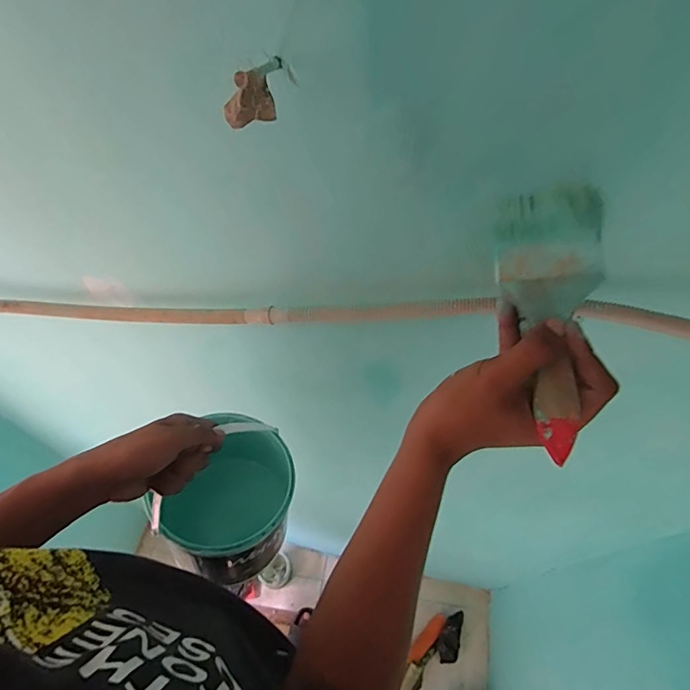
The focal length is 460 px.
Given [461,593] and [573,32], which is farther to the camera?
[461,593]

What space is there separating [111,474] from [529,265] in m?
0.39

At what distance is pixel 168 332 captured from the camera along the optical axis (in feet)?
3.38

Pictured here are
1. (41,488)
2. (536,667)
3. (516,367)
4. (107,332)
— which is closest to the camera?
(516,367)

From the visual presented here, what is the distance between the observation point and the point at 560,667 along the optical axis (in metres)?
1.64

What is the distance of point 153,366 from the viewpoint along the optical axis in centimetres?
104.2

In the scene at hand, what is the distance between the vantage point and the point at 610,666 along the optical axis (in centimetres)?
145.6

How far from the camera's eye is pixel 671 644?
133.0 centimetres

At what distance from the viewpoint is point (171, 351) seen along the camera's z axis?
40.65 inches

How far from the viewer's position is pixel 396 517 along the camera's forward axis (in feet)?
1.11

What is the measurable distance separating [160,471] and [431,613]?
183.4 cm

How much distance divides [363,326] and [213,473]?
16.76 inches

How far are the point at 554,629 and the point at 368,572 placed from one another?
72.10 inches

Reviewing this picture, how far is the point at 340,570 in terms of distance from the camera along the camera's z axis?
36.7 centimetres

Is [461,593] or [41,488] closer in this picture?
[41,488]

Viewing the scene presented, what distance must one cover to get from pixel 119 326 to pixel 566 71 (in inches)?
36.37

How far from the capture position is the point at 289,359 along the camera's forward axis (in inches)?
40.91

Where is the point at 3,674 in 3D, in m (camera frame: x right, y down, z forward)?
(-0.153, 0.148, 0.206)

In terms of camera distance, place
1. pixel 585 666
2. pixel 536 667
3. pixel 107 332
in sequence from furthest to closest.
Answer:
pixel 536 667, pixel 585 666, pixel 107 332

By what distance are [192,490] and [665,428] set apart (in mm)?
1234

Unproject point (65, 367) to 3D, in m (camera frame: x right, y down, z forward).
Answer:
(-0.609, 0.050, 0.998)

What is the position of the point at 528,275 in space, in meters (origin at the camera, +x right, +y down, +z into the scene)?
(0.127, -0.048, 0.318)

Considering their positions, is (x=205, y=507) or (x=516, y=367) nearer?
(x=516, y=367)
